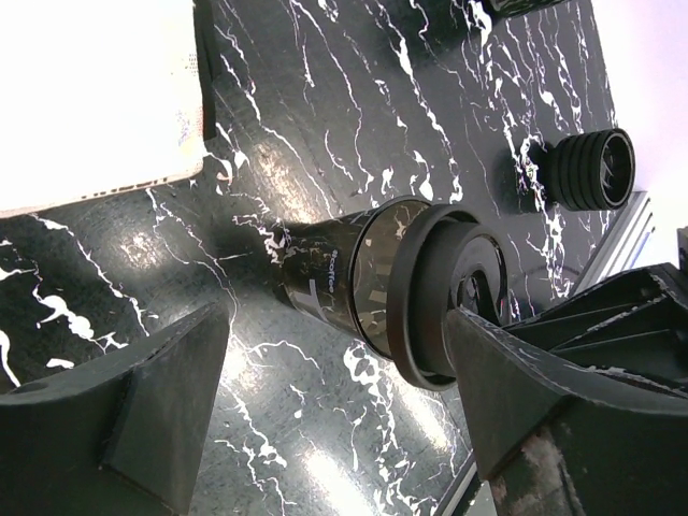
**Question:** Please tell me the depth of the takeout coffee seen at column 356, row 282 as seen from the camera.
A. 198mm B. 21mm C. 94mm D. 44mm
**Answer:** A.

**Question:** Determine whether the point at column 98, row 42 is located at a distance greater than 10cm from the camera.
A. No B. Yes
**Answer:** B.

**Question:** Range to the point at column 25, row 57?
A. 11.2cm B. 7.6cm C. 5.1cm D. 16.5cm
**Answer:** D.

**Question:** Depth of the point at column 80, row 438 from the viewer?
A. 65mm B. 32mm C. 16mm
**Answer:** A.

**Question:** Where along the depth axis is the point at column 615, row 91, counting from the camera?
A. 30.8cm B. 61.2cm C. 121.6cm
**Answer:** B.

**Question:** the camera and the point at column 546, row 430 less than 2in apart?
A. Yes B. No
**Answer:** B.

